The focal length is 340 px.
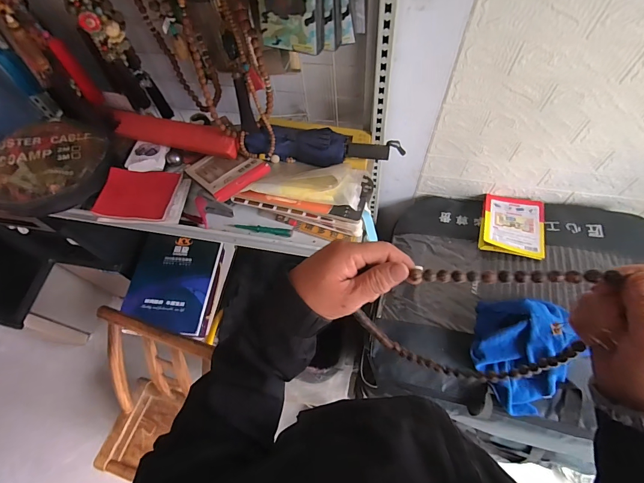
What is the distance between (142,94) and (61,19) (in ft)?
0.806

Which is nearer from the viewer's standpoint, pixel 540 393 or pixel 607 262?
pixel 540 393

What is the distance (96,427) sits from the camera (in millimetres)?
1529

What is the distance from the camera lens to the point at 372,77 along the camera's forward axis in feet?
2.153

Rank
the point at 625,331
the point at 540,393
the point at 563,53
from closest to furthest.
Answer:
the point at 625,331 → the point at 563,53 → the point at 540,393

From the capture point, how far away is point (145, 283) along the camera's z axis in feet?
4.251

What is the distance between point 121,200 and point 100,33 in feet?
1.100

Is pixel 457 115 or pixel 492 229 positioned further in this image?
pixel 492 229

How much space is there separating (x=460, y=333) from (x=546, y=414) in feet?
0.728

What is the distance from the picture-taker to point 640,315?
0.878ft

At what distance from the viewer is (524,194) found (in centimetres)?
96.8

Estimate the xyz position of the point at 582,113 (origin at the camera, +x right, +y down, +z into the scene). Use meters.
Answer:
(0.556, -0.274, 0.717)

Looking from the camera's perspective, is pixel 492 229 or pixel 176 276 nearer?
pixel 492 229

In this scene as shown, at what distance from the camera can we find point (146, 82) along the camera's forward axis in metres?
0.758

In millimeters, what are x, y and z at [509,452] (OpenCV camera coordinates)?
(486, 546, 869)

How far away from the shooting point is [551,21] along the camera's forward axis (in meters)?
0.573

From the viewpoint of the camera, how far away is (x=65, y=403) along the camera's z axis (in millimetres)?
1527

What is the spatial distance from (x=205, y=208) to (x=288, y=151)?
0.735 ft

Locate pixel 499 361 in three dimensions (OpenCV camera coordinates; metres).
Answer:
(0.376, 0.254, 0.711)

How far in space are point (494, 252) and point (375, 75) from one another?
0.546 metres

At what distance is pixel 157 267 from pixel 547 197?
136.1cm

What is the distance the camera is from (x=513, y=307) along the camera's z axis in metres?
0.733

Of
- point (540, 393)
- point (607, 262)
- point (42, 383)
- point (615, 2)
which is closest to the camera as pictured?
point (615, 2)
